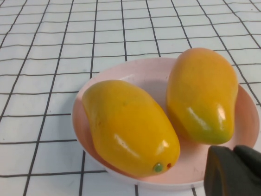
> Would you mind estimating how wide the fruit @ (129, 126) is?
64 millimetres
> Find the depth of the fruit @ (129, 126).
215 millimetres
